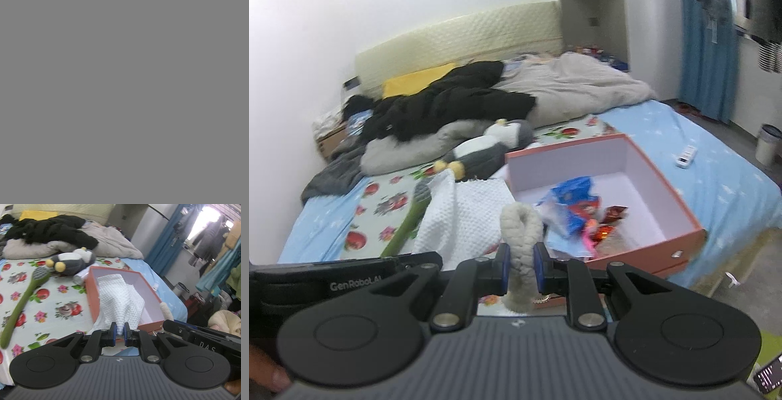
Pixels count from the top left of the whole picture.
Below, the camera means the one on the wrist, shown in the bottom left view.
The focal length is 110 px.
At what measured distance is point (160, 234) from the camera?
2.21 meters

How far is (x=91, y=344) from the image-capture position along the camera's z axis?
76 mm

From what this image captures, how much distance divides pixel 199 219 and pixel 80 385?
2.27 metres

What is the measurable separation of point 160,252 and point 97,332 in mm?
2751

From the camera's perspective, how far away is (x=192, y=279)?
2.02 m

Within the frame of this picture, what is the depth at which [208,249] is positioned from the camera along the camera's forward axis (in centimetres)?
93.2

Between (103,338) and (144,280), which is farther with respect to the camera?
(144,280)

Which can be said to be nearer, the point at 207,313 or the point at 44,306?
the point at 44,306

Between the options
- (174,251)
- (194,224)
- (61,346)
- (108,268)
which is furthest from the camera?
(174,251)

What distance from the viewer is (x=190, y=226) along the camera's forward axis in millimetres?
1141

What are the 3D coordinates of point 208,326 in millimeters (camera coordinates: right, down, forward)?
(1236, 387, 1187)

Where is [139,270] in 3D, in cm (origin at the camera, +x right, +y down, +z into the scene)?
(17.7, -25.7, 98.5)

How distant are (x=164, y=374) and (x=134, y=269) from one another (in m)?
0.95

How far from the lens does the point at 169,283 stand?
2.46m

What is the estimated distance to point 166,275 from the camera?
8.344 feet

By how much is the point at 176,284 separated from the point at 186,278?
292 millimetres

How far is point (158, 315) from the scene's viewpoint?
544mm

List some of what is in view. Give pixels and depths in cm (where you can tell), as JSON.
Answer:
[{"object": "green long-handled brush", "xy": [22, 300]}, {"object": "black jacket", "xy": [49, 229], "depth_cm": 57.2}, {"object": "open pink box", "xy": [143, 289], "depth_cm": 64.2}, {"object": "white waffle-textured cloth", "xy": [120, 294], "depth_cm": 17.8}]
